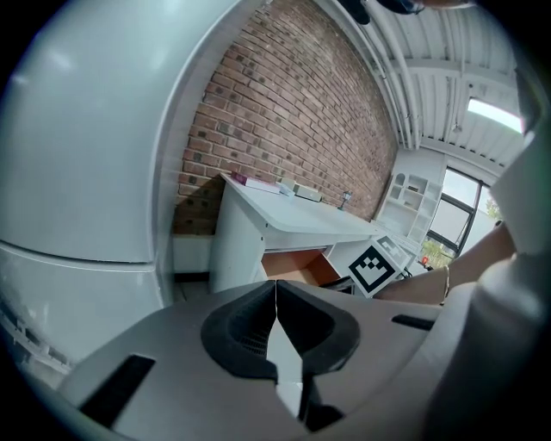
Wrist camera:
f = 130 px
Q1. Tell me how far into the scene point (x=226, y=233) sits, measured from the camera. Report lengths in m. Return JSON.
A1. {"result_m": 0.504}

Q2. Find the distance between point (x=309, y=133) and the camera. Report lengths in m. Return JSON.
A2. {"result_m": 0.822}

Q3. Can you tell how far point (x=224, y=175) is from the camera? Report lengths in m. Return JSON.
A3. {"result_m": 0.582}

Q4. Quick one: point (x=343, y=213) nearer the lens than point (x=296, y=105)? Return JSON.
A4. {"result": false}

Q5. Compared with point (x=300, y=103), is point (x=368, y=158) closer to the camera? Return JSON.
A5. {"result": false}

Q6. Work out how far point (x=309, y=133) is from the brick wall at (x=293, y=113). Report lengths in m. Return JSON.
A6. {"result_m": 0.196}

Q7. I'm wondering how far point (x=368, y=158) is from point (x=226, y=233). Report lengths in m. Return JSON.
A7. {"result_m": 1.875}

